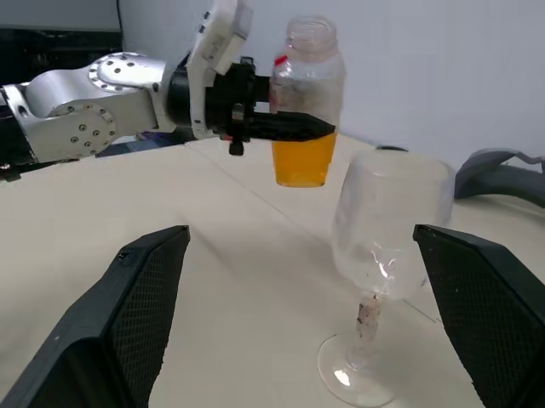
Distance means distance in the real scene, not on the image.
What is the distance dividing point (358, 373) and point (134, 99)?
0.28 m

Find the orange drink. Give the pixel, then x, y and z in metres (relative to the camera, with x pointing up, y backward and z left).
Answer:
(302, 159), at (0.038, -0.296, -0.030)

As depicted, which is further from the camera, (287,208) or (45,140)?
(287,208)

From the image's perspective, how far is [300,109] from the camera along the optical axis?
0.27m

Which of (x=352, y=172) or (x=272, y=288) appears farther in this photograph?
(x=272, y=288)

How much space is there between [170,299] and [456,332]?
71 millimetres

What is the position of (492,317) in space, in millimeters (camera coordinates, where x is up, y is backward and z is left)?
(-23, -68, -46)

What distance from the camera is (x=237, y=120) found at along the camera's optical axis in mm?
264

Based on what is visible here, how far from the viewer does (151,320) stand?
2.82 inches

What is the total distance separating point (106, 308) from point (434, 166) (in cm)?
19.5

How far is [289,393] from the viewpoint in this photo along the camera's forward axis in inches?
9.65

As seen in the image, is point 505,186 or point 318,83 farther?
point 505,186

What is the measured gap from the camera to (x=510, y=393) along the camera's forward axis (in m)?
0.06

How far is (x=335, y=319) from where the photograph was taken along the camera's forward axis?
0.31 m

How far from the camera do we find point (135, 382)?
6.5cm

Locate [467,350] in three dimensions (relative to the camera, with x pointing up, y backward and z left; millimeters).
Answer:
(-34, -77, -46)

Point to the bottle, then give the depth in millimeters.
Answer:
[307, 93], 260 millimeters

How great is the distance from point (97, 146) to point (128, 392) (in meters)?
0.26

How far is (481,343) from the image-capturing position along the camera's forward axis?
0.235 ft
